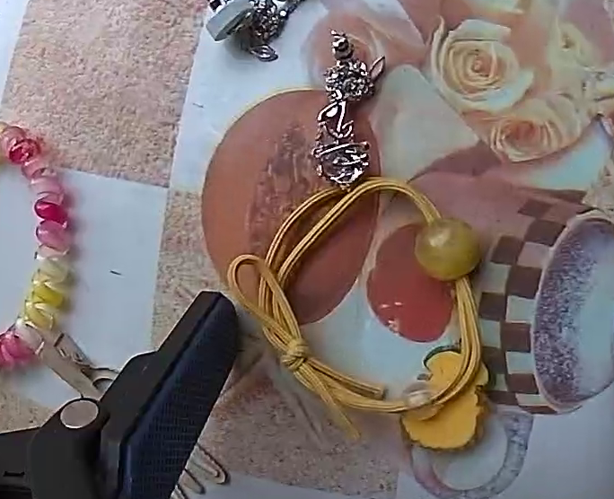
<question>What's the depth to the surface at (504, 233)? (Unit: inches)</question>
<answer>4.5 in</answer>
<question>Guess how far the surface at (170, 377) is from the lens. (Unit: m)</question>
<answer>0.094 m</answer>
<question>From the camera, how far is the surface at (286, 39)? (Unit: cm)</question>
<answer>12.5 cm</answer>
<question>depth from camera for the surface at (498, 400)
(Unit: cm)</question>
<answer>11.7 cm</answer>
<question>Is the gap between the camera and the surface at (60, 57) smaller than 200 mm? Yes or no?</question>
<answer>yes</answer>
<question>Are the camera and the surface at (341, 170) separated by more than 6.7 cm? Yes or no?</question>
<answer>yes</answer>
